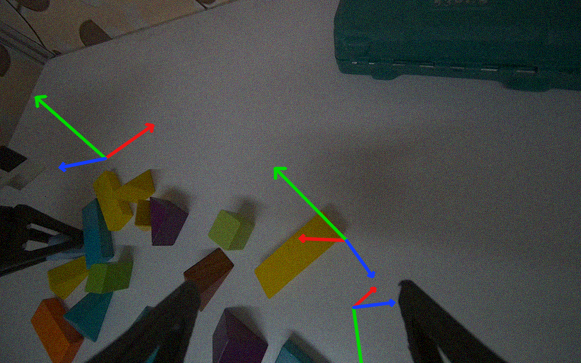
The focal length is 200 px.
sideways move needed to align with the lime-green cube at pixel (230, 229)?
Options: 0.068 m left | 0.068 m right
0.068 m left

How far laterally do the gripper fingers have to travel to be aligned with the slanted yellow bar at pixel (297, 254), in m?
0.001 m right

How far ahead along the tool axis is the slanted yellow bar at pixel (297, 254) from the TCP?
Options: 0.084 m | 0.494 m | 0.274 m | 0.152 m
0.084 m

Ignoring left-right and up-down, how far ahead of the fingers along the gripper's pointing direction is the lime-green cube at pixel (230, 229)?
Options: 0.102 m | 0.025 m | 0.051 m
0.102 m

